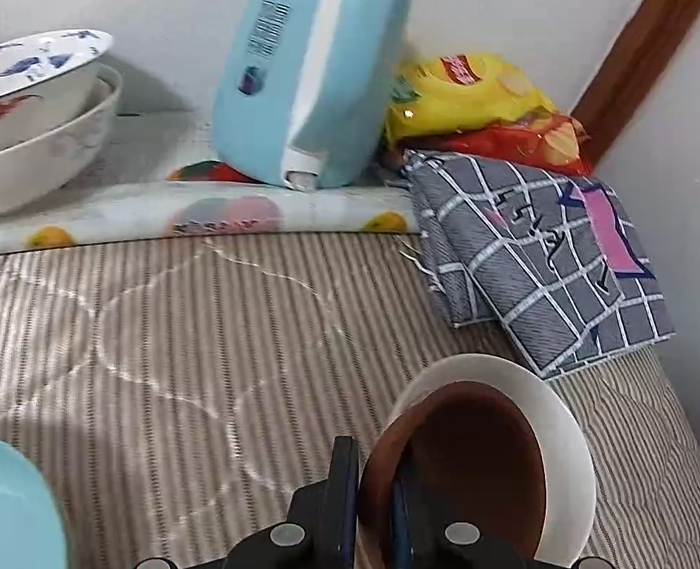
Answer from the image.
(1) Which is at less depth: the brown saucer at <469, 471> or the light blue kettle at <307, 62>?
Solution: The brown saucer is in front.
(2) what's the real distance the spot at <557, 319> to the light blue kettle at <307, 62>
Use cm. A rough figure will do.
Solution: Roughly 24 centimeters.
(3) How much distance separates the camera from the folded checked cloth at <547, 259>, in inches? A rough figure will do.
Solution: Roughly 13 inches from the viewpoint.
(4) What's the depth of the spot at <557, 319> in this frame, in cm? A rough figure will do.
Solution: The depth is 26 centimeters.
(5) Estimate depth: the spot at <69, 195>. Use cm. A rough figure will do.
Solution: Maybe 27 centimeters.
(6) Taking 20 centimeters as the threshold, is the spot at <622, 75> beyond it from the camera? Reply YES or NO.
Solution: YES
